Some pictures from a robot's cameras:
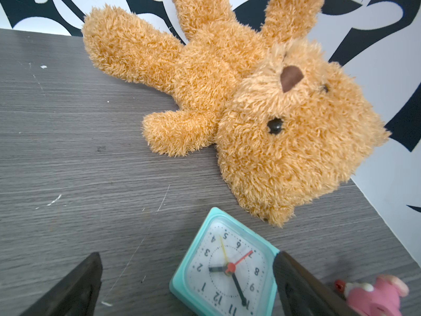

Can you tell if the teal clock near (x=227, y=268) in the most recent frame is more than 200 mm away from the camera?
No
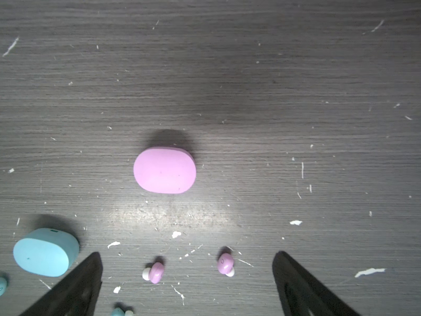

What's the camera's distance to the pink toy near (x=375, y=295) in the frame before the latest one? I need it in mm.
135 mm, roughly.
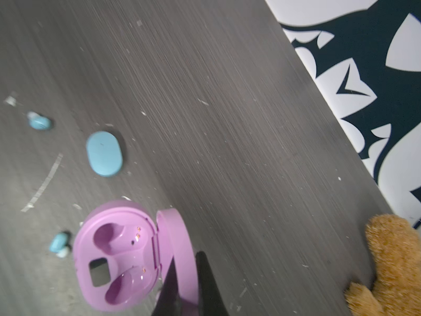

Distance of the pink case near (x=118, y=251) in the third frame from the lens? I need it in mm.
Somewhere near 90 mm.
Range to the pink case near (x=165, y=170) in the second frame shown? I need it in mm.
Roughly 156 mm from the viewpoint.
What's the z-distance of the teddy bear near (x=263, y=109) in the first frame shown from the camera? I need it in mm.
Estimated at 138 mm.
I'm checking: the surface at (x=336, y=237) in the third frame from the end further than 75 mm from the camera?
Yes
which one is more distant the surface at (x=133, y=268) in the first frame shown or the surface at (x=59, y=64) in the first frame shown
That's the surface at (x=59, y=64) in the first frame shown.
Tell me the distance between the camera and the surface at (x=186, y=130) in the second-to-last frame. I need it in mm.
It's 178 mm away.
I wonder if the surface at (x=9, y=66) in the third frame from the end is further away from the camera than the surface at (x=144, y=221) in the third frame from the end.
Yes
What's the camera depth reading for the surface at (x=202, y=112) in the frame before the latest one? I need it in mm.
Close to 176 mm.
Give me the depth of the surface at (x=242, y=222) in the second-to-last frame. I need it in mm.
About 204 mm.
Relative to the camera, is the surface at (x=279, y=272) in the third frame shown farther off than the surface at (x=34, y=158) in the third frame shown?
Yes
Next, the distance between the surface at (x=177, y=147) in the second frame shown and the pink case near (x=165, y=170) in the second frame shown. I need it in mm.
It's about 33 mm.
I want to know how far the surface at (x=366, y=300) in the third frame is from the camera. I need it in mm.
Somewhere near 342 mm.
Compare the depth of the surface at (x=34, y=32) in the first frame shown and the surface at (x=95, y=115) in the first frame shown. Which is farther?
The surface at (x=34, y=32) in the first frame shown is the more distant one.
